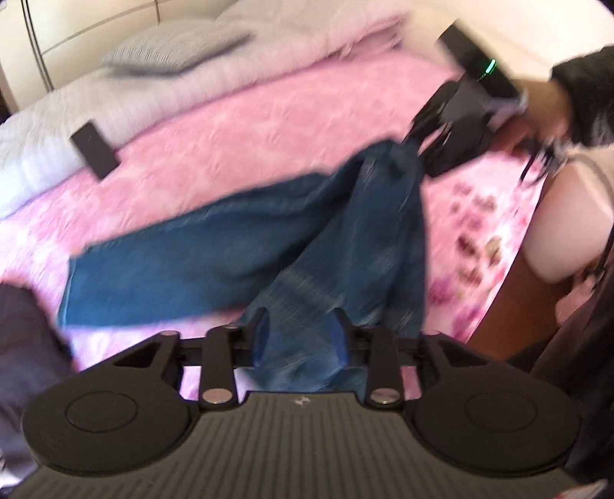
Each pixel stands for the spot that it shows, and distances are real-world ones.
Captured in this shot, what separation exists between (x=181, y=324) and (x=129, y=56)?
0.770m

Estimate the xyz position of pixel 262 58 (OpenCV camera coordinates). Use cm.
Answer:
(-10.9, -56.5, 70.5)

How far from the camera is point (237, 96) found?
705mm

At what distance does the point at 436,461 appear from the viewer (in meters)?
0.038

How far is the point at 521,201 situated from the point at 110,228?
88.1 centimetres

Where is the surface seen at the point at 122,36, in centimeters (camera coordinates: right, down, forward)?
(-86.3, -103.8, 89.1)

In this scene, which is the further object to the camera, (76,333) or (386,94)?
(386,94)

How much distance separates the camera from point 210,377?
69mm

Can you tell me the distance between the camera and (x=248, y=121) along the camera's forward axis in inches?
24.88

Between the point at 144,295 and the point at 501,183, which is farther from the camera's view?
the point at 501,183

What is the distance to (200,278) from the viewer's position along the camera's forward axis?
0.372 meters

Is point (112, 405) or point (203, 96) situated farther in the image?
point (203, 96)

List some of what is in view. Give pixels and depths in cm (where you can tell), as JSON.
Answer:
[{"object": "pale blanket", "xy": [115, 96], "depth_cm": 54.9}, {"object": "pink bedspread", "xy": [230, 127], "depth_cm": 62.2}, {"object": "dark sleeve", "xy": [588, 96]}, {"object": "grey pillow", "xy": [173, 49], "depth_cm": 56.3}]

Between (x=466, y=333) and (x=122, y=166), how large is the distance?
30.09 inches

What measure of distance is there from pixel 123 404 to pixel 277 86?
842 millimetres

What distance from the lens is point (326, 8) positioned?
0.753 metres

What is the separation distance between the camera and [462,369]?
66mm

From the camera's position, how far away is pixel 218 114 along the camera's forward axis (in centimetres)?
65.4
